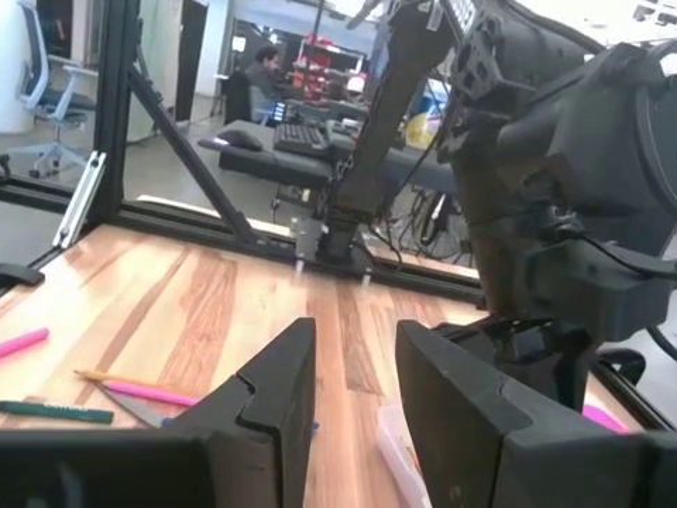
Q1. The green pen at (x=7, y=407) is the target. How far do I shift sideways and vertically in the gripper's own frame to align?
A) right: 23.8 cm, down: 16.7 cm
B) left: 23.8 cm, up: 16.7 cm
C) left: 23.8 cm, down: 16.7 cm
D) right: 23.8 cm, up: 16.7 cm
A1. C

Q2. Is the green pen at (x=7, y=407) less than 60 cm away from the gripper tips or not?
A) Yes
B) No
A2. A

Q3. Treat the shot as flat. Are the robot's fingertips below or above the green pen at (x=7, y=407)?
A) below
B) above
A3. B

